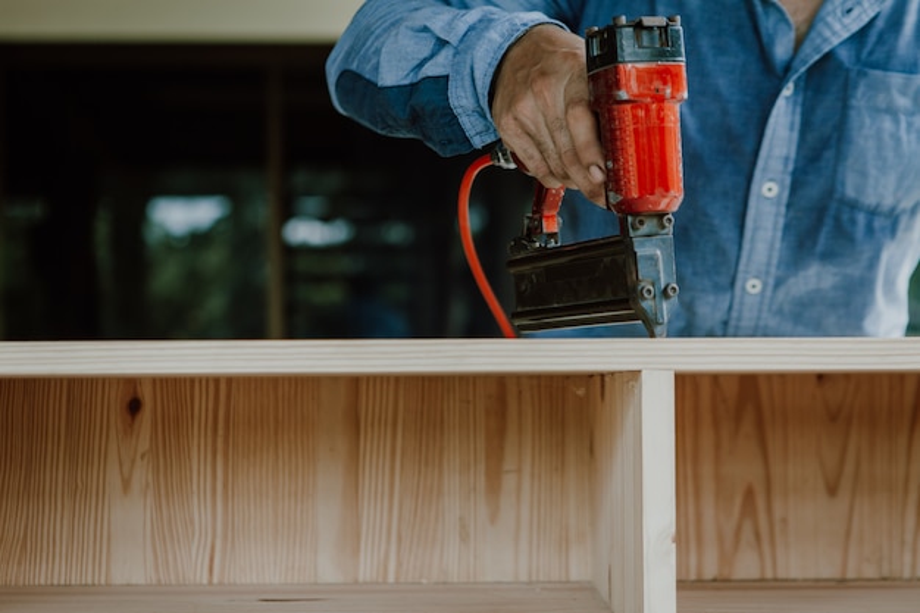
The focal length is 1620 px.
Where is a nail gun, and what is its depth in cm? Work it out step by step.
Position in the image: (631, 193)
Edges: (581, 325), (657, 16)
Size in pixels = sqrt((657 - 581)^2 + (325 - 16)^2) = 318 px
Actual size: about 23.0 cm
Distance = focal length * actual size / size in pixels = 1620 * 23.0 / 318 = 117.2 cm
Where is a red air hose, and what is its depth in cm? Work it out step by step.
Position in the image: (472, 247)
Edges: (466, 169), (504, 337)
Size in pixels = sqrt((504 - 466)^2 + (337 - 169)^2) = 172 px
Actual size: about 15.2 cm
Distance = focal length * actual size / size in pixels = 1620 * 15.2 / 172 = 143.2 cm
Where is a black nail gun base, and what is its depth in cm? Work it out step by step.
Position in the image: (597, 280)
Edges: (515, 294), (673, 265)
Size in pixels = sqrt((673 - 515)^2 + (294 - 265)^2) = 161 px
Actual size: about 12.1 cm
Distance = focal length * actual size / size in pixels = 1620 * 12.1 / 161 = 121.8 cm
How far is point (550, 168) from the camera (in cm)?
125.8
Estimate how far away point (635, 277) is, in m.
1.174
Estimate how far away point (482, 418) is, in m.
1.367
